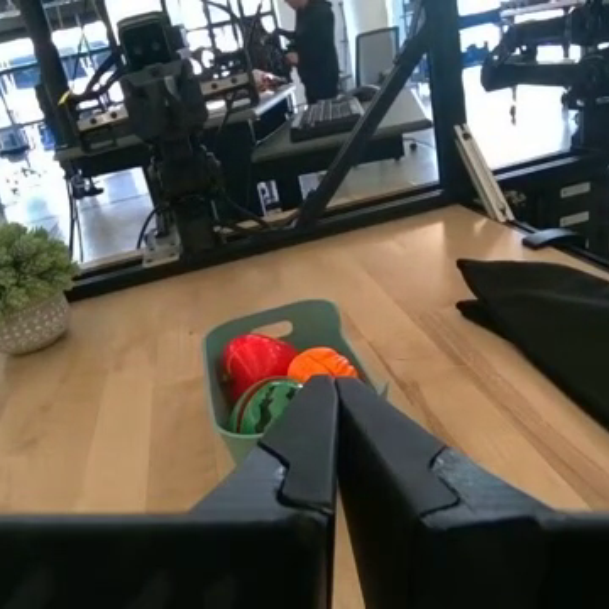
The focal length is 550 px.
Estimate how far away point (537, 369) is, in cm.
38.8
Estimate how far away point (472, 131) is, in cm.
73.0
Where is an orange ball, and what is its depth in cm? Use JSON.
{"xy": [320, 361], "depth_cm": 36.2}
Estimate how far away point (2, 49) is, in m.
4.111
